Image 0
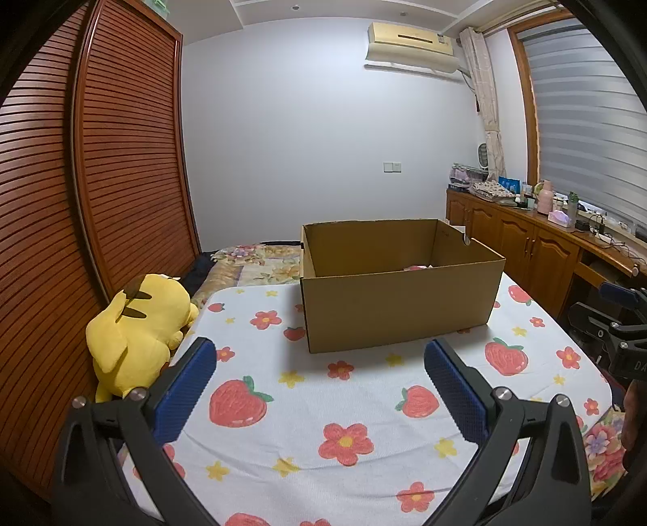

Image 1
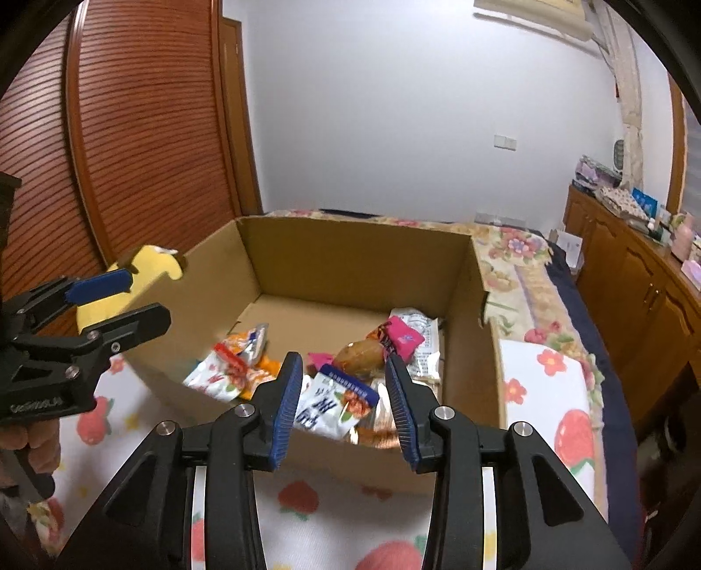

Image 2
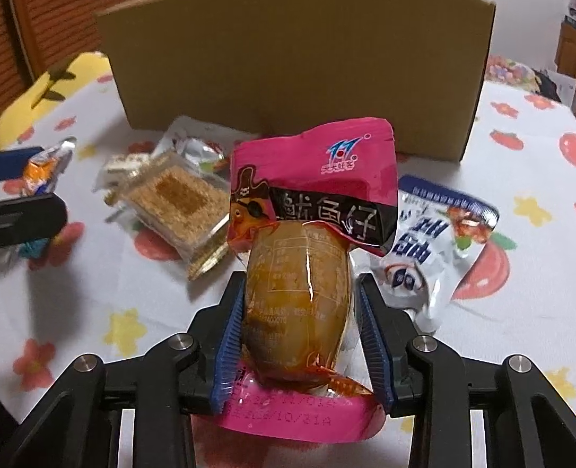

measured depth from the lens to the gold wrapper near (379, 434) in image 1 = 8 inches
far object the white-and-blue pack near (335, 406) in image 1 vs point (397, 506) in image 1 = the white-and-blue pack near (335, 406) in image 1
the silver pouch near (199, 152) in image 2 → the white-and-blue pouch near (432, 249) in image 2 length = 7 inches
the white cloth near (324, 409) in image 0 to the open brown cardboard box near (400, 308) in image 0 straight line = 6 inches
